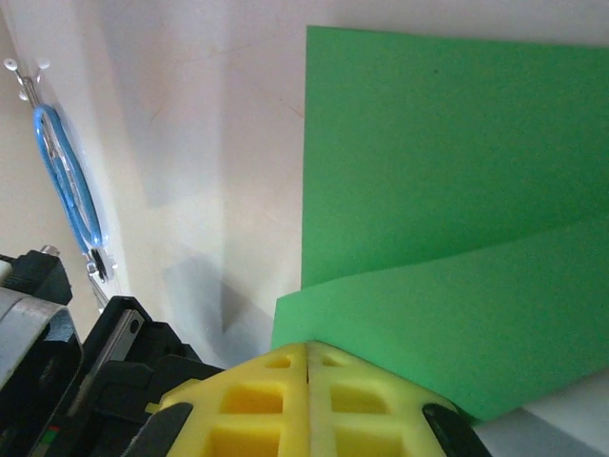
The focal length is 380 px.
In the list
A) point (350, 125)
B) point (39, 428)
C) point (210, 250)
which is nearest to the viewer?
point (350, 125)

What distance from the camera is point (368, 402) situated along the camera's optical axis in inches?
2.86

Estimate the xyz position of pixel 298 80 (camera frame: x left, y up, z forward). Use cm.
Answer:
(0.1, 3.6, 9.1)

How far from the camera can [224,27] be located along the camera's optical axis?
0.109m

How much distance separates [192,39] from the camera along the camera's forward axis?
0.411ft

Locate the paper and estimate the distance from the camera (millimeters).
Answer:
(447,161), 66 millimeters

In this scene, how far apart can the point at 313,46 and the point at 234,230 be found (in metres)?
0.080

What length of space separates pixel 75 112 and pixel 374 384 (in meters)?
0.347

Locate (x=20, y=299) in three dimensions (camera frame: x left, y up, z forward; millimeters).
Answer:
(73, -18, 96)

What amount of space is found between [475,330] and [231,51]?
0.320 ft

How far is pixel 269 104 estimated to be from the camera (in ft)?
0.339

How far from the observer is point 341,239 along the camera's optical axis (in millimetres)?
94

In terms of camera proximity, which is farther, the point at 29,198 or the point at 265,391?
the point at 29,198

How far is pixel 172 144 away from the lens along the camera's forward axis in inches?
6.61

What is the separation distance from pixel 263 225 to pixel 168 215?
9.8 centimetres

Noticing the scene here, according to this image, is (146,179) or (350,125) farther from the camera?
(146,179)

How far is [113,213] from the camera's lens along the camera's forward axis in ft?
1.058

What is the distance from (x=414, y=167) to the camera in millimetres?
72
